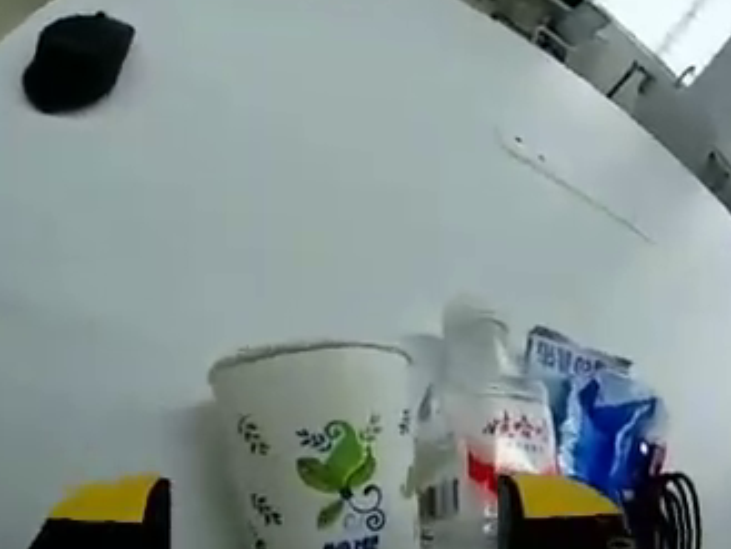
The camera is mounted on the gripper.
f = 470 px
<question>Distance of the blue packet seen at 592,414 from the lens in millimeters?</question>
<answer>Roughly 250 mm from the viewpoint.</answer>
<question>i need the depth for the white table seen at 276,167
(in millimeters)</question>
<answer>I'd say 275 mm.</answer>
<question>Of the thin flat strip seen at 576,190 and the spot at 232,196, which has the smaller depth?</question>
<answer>It's the spot at 232,196.</answer>
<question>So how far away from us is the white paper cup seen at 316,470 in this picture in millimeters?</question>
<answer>125 mm or so.</answer>
